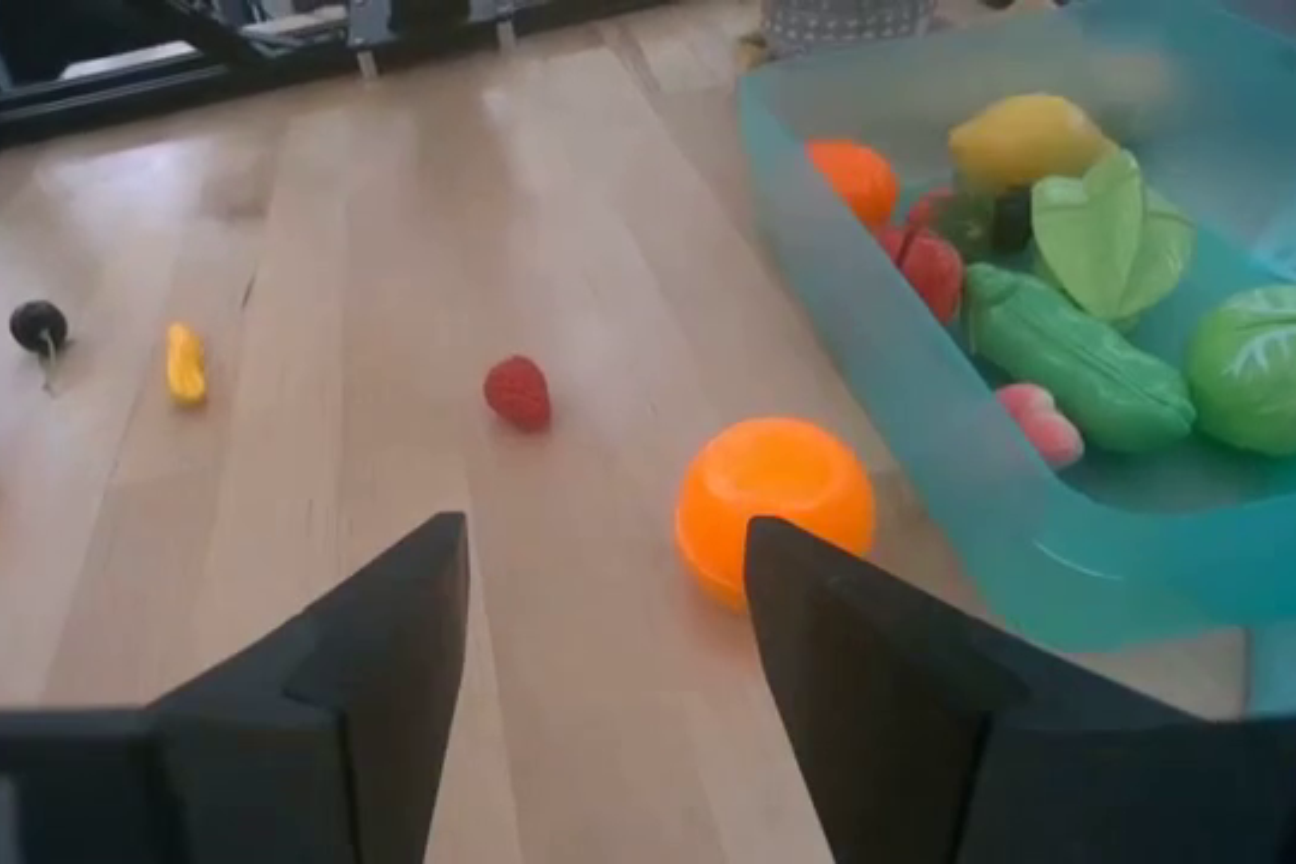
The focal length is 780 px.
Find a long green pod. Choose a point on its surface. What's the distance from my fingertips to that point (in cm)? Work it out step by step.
Where the fingertips would meet: at (618, 556), depth ≈ 10.9 cm
Long green pod: at (1076, 349), depth ≈ 24.1 cm
Forward = object depth - fingertip depth = 24.1 - 10.9 = 13.2 cm
Right of the fingertips ≈ 15.7 cm
Down from the fingertips ≈ -4.2 cm
Distance = √(forward² + right² + down²) = √(13.2² + 15.7² + (-4.2)²) = 20.9 cm
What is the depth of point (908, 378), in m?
0.232
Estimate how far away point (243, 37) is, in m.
0.583
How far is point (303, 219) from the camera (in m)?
0.440
